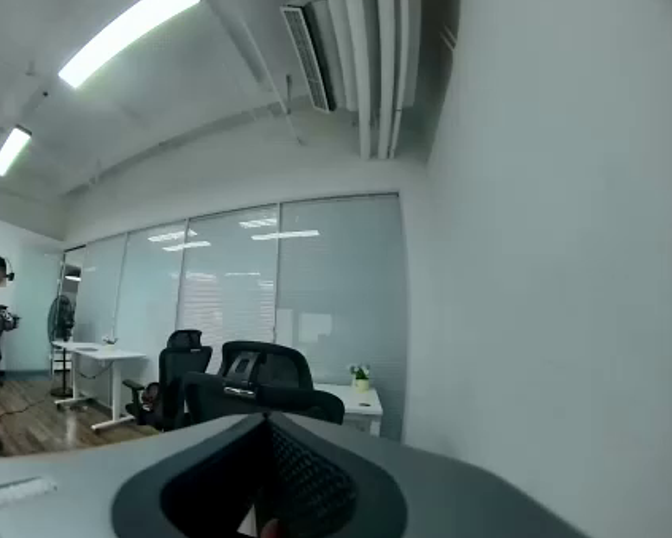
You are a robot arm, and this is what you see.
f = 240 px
Question: How far is point x=100, y=132 from where the picture was taken, in meters?
Answer: 1.81 m

Question: What's the as-the-crow-flies distance from point x=139, y=240 to point x=175, y=256, in meters?
Answer: 0.72 m

Question: distance from camera to point x=375, y=156, in meters?
Answer: 2.16 m

Question: Say how far point x=197, y=253 is from point x=208, y=127. Answer in meters.
Answer: 1.55 m

Question: How far does point x=83, y=175 sit from point x=100, y=132, in meters?
Answer: 1.09 m

